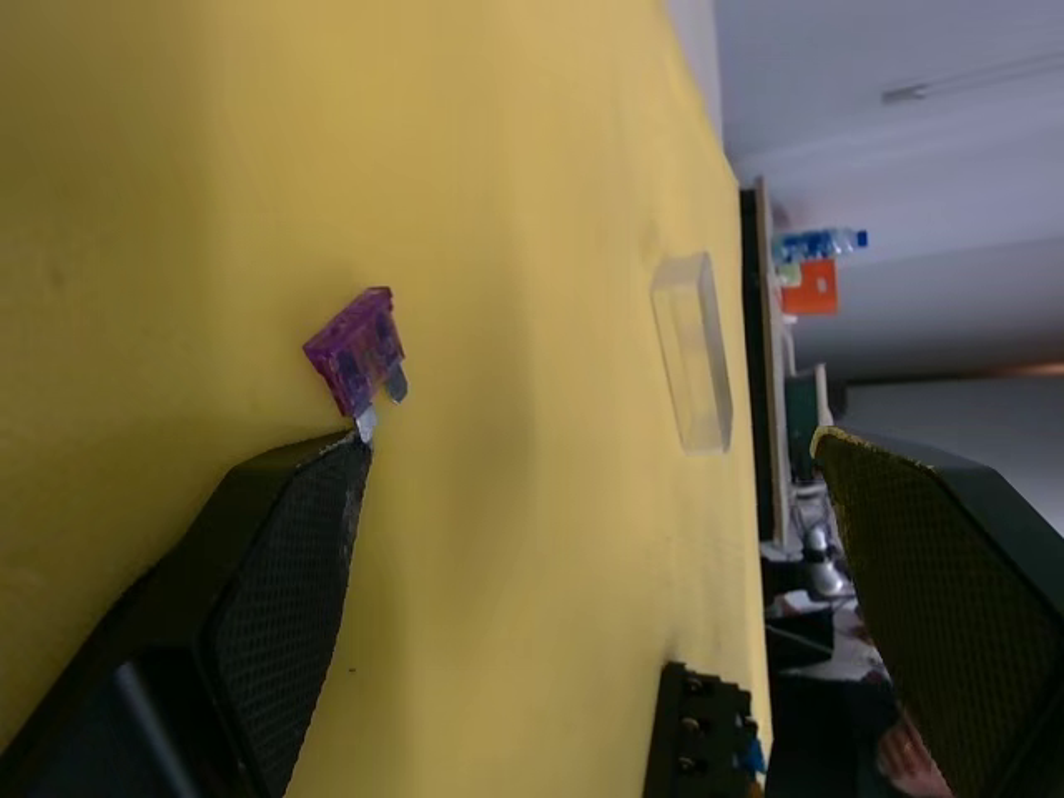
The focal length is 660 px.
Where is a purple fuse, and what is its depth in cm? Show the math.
Pixel: (358, 351)
Edges: (340, 310), (397, 402)
Size in pixels = sqrt((397 - 340)^2 + (402 - 310)^2) = 108 px
True size ≈ 1.7 cm
Distance = focal length * true size / size in pixels = 660 * 1.7 / 108 = 10.4 cm
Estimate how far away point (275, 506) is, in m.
0.069
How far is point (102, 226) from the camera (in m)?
0.069
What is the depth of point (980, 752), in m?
0.064
